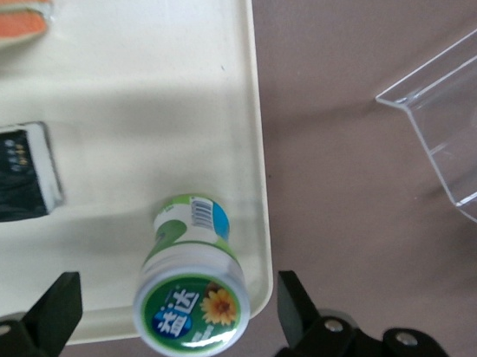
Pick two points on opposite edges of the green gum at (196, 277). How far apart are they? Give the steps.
Physical size ≈ 4.8 cm
Edges: (139, 277), (244, 277)
Size in pixels = 244 − 139 = 105 px
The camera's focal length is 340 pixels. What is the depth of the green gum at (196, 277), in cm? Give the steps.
Depth = focal length × physical size ÷ size in pixels = 340 × 4.8 ÷ 105 = 15.5 cm
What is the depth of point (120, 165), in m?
0.216
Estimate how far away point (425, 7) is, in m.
0.194
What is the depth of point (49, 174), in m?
0.201
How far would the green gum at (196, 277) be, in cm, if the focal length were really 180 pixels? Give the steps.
Depth = focal length × physical size ÷ size in pixels = 180 × 4.8 ÷ 105 = 8.2 cm
